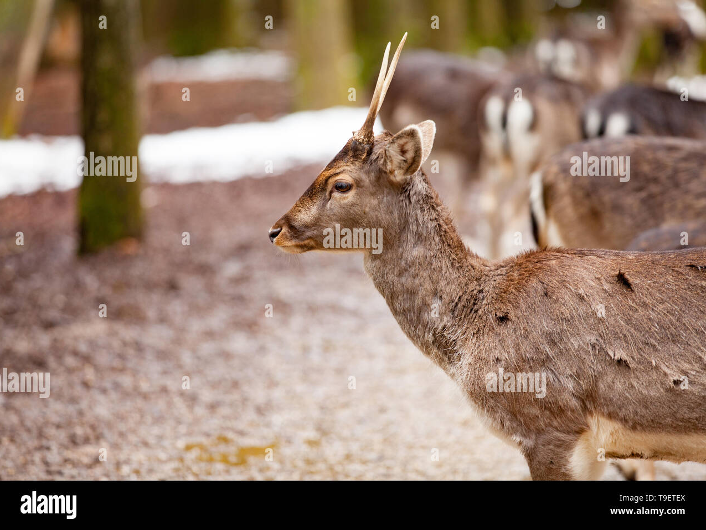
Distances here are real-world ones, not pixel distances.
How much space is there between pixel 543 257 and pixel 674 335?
0.69m

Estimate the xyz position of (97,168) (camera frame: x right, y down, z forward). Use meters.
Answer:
(-2.42, -0.91, 7.75)

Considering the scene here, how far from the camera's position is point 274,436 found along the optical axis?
17.6ft

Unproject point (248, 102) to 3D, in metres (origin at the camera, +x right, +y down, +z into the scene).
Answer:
(-2.08, -3.23, 16.33)

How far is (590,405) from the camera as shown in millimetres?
3465

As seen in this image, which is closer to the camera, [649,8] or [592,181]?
[592,181]

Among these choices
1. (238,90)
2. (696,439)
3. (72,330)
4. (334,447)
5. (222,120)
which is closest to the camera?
(696,439)

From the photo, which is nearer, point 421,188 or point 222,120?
point 421,188

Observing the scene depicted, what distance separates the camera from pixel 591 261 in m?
3.65

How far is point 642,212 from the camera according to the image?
518 centimetres

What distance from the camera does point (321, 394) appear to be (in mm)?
6027

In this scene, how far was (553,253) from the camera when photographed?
381 cm

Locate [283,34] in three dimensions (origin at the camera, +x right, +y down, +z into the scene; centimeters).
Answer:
(-239, -795, 2828)

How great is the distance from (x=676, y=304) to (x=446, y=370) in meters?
1.05

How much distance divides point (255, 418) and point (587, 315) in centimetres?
282

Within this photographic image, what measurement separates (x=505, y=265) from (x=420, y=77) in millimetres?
6648

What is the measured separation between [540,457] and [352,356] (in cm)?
335

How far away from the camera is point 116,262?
7.77 metres

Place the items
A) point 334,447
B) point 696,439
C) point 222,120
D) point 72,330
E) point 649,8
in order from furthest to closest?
point 222,120 > point 649,8 > point 72,330 > point 334,447 > point 696,439

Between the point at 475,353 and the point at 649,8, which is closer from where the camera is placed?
the point at 475,353

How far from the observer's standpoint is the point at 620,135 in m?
6.72

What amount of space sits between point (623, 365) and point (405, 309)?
1.00 metres

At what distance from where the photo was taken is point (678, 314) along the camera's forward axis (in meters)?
3.40
